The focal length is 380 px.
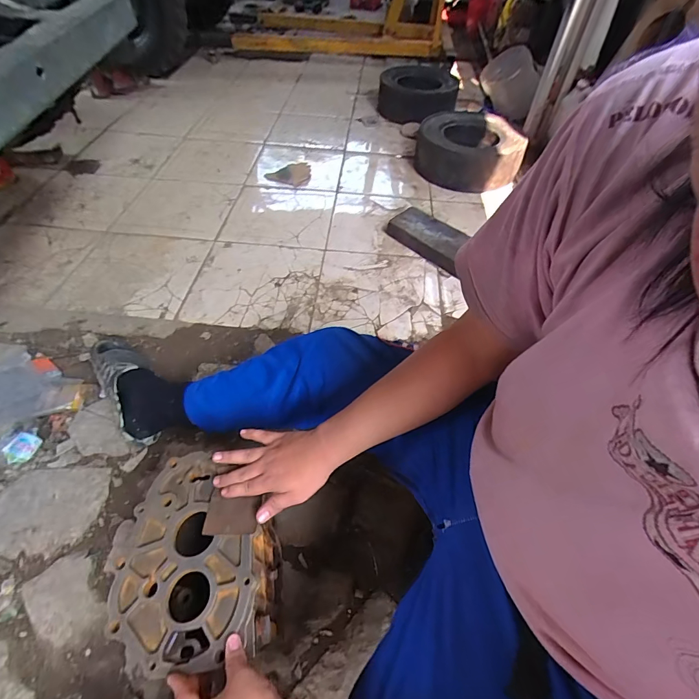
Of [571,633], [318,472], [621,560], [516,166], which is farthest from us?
[516,166]

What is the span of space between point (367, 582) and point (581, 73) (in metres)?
2.15

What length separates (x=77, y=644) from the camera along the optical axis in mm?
653

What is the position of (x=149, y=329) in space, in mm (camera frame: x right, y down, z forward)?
(-571, -58, 1075)

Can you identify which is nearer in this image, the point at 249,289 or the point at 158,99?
the point at 249,289

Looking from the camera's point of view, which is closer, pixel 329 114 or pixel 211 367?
pixel 211 367

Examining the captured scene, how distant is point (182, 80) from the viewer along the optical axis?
200.3 cm

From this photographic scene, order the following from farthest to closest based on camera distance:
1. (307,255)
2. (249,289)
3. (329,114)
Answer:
(329,114) > (307,255) > (249,289)

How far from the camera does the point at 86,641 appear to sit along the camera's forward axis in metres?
0.66

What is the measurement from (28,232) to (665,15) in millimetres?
2353

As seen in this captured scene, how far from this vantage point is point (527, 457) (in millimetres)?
352

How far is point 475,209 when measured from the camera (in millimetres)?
1562

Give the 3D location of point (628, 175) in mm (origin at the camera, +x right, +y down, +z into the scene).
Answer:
(170, -106, 229)

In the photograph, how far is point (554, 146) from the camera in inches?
11.29

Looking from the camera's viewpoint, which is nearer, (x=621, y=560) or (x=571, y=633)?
(x=621, y=560)

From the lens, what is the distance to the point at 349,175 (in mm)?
1730

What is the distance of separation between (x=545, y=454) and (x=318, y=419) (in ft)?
1.55

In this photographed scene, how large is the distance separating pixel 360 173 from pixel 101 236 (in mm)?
1111

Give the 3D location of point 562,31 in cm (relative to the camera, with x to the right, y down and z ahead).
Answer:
(82.9, -124.0, 146.6)

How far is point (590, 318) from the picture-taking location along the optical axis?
0.26 meters

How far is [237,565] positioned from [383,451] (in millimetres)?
258

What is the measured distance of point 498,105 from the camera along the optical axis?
2.04m

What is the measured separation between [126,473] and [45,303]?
2.057ft
